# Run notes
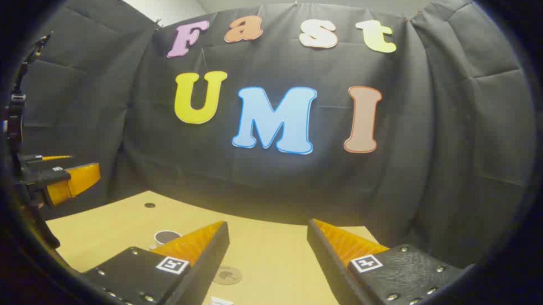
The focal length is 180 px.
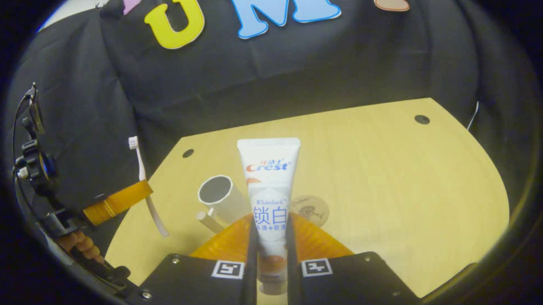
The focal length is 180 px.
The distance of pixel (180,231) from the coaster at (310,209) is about 312 millimeters.
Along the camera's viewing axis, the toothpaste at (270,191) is 116 millimeters out.
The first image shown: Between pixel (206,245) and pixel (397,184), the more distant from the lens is pixel (397,184).
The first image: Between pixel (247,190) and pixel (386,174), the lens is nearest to pixel (386,174).
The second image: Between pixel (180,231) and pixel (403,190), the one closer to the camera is pixel (403,190).
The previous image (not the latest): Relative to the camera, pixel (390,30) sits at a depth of 569 millimeters.
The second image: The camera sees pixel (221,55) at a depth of 559 millimeters.
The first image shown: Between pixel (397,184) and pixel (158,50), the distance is 1615 millimeters.
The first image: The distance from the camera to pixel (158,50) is 848 millimeters.
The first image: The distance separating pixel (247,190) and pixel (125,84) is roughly 1066 millimeters.
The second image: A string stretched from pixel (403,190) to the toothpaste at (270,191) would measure 324 millimeters.
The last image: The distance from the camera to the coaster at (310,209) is 332 millimeters.
